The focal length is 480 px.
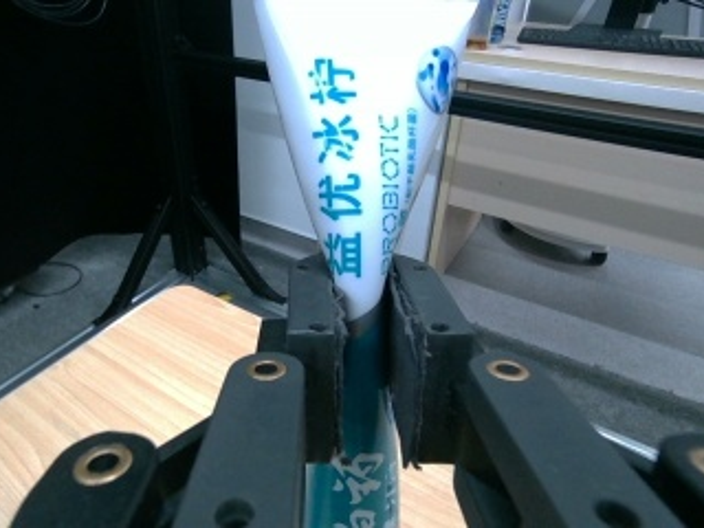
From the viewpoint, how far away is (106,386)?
1.415 feet

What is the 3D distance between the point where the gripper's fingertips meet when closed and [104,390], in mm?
404

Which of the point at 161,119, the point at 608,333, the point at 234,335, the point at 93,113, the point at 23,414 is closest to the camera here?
the point at 23,414

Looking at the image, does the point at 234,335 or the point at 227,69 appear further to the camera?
the point at 227,69

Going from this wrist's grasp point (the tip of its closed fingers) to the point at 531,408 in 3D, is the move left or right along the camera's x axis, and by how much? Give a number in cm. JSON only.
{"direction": "right", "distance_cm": 2.3}

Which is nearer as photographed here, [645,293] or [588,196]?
[588,196]

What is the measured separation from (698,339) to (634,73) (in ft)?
2.687

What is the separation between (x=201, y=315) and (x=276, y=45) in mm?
475

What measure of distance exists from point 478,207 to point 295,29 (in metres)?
1.313

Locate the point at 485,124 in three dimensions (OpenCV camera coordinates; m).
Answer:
(0.330, -0.349, 1.219)

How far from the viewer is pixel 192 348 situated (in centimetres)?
48.0

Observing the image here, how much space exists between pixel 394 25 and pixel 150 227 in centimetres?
143.5

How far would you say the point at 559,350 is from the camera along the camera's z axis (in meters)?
1.351

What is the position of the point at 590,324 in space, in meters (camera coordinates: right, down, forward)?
(0.696, 0.177, 1.451)

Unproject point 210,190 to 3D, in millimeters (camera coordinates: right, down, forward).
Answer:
(-451, -234, 1490)

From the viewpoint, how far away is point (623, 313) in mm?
1499

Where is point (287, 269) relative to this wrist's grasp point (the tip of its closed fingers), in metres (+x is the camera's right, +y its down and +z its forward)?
(-0.220, 0.012, 1.485)

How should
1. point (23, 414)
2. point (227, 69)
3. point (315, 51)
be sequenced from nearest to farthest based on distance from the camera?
point (315, 51) < point (23, 414) < point (227, 69)

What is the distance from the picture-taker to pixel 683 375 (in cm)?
130.2

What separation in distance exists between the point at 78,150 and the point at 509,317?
1.358 metres

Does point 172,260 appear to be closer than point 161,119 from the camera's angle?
No

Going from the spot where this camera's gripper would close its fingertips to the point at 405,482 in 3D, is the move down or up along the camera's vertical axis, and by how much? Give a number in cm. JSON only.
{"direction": "down", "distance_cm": 16.5}

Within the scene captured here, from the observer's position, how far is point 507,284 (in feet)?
5.232

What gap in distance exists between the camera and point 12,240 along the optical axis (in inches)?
50.19

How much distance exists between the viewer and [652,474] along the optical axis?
0.198 ft

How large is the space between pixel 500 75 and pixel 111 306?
1.194m

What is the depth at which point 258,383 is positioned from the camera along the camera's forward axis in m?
0.066
